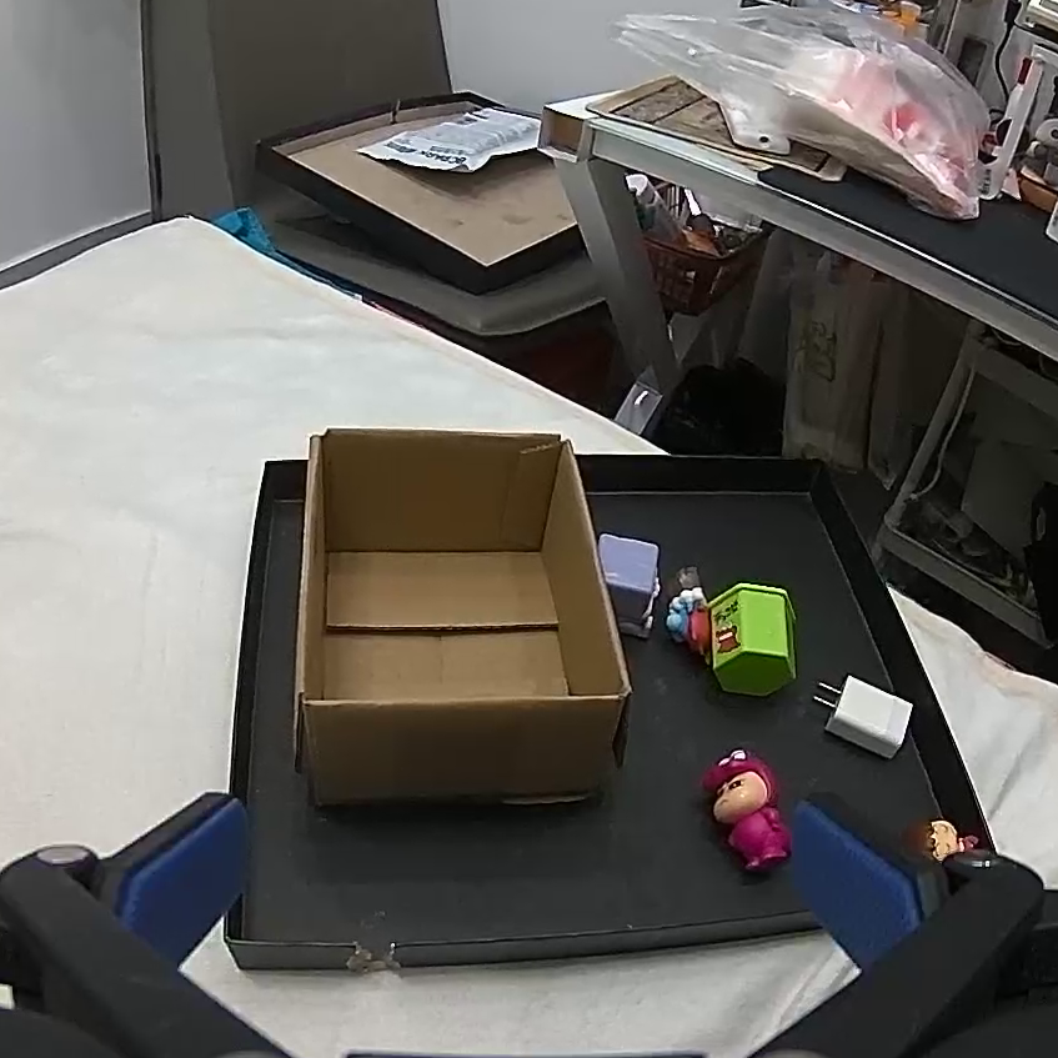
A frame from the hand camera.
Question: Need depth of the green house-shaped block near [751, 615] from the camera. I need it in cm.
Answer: 51.9

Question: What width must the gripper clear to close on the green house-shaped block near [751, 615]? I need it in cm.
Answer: 4.7

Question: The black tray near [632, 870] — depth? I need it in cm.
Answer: 44.9

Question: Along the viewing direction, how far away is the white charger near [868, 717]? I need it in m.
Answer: 0.508

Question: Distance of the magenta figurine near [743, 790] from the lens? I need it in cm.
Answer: 45.4

